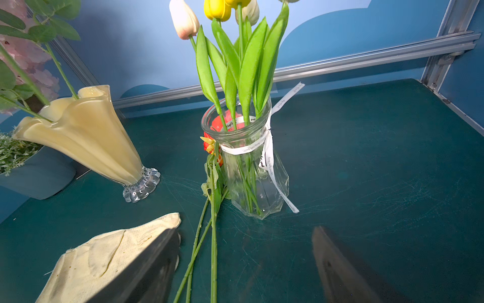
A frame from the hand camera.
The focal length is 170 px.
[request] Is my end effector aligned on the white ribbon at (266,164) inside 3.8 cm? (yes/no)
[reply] no
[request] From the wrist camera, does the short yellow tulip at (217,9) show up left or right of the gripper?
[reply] left
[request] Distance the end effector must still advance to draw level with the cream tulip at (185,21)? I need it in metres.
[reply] approximately 0.212 m
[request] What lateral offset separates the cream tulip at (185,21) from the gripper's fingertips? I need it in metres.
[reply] left: 0.079 m
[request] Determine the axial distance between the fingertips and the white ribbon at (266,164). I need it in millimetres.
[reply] approximately 134 mm
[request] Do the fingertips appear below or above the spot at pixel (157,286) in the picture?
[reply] above
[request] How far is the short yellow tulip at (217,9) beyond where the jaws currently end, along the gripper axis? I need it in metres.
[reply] approximately 0.200 m
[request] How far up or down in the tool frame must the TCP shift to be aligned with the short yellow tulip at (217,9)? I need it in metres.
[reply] up: 0.133 m
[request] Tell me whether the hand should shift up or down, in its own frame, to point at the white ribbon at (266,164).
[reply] down
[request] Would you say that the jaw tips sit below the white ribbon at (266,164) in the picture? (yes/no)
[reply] yes
